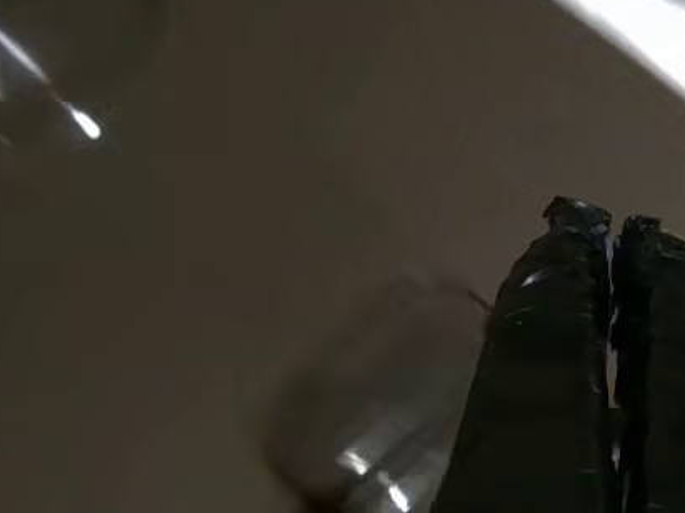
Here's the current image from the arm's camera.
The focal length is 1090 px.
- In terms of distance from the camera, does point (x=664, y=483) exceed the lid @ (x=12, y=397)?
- no
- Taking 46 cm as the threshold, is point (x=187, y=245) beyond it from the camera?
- no
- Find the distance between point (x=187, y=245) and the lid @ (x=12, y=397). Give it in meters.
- 0.048 m
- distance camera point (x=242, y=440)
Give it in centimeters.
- 22.3 cm
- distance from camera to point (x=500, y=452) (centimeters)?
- 9.2 cm
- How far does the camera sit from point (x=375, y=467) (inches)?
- 8.6 in
